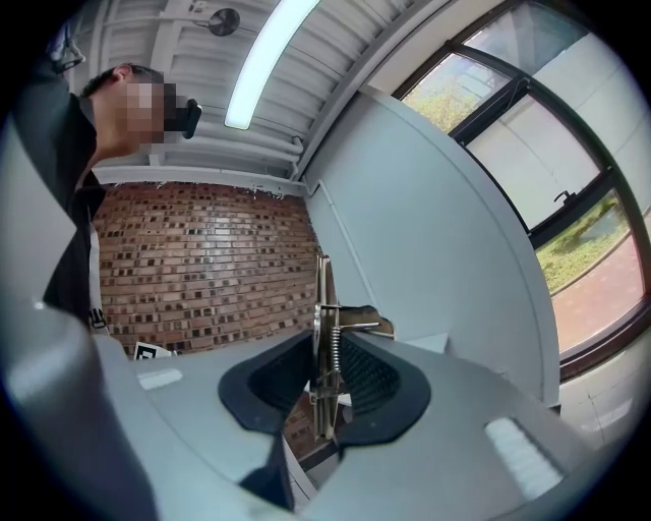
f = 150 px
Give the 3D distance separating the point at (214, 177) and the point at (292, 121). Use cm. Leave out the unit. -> 101
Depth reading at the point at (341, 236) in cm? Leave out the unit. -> 134
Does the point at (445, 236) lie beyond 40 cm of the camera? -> yes
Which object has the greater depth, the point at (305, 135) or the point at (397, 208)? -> point at (305, 135)
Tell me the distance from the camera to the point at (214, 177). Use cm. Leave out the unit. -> 124
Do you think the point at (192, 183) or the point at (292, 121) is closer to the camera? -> point at (192, 183)
